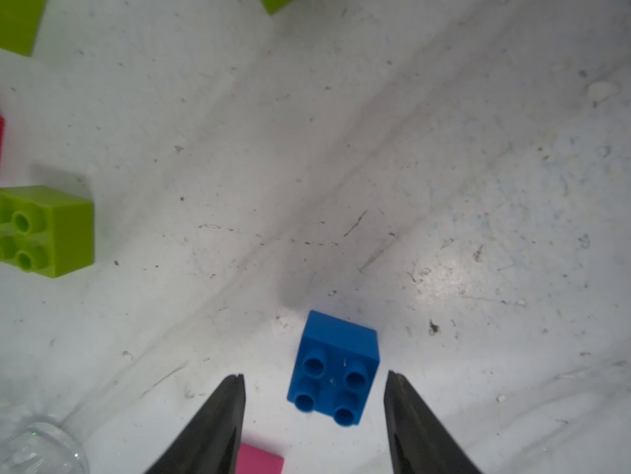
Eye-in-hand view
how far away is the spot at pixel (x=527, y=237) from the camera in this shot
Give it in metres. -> 0.099 metres
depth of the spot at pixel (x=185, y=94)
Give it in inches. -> 4.3 inches
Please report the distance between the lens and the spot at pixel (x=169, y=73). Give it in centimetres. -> 10.9 centimetres
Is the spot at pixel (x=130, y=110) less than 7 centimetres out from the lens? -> no
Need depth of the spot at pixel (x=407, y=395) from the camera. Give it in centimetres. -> 8.0 centimetres
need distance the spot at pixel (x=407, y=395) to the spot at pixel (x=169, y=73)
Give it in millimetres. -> 142 millimetres
